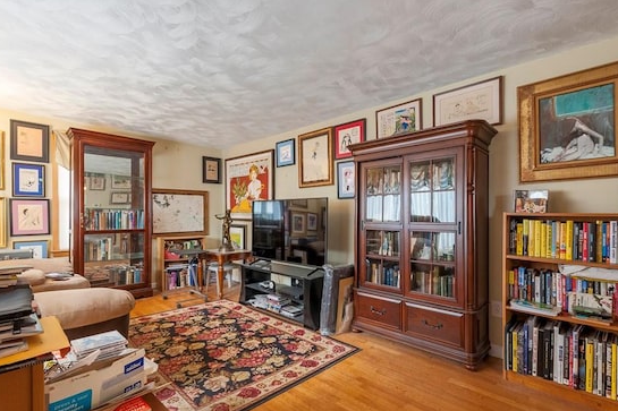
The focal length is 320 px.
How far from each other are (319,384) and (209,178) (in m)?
3.81

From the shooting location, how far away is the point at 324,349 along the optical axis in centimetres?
250

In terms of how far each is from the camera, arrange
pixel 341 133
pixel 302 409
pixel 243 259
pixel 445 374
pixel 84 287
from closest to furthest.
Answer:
1. pixel 302 409
2. pixel 445 374
3. pixel 84 287
4. pixel 341 133
5. pixel 243 259

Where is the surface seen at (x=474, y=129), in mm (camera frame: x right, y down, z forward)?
(1146, -521, 2181)

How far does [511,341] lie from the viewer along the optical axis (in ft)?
6.60

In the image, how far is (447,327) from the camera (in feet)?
7.38

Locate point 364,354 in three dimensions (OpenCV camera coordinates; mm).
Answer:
(436, 1172, 2409)

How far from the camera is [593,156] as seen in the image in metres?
2.01

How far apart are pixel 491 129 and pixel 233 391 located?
2515 millimetres

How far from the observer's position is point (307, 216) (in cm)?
328

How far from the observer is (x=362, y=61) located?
7.58 ft

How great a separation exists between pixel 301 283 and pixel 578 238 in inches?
92.5

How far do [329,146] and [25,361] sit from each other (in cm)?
318

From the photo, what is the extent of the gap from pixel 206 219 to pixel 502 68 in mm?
4216

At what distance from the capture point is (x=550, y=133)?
218 cm

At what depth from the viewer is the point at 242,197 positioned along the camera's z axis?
4.76m

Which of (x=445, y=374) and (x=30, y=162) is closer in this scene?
(x=445, y=374)

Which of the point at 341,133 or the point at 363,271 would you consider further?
the point at 341,133

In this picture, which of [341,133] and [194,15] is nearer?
[194,15]

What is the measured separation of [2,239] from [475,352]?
4.60 m

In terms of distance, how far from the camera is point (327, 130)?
3592 millimetres

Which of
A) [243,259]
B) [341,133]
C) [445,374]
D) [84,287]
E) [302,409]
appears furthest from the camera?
[243,259]

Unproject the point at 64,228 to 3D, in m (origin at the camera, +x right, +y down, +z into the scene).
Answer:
(-2.86, 0.27, 3.76)
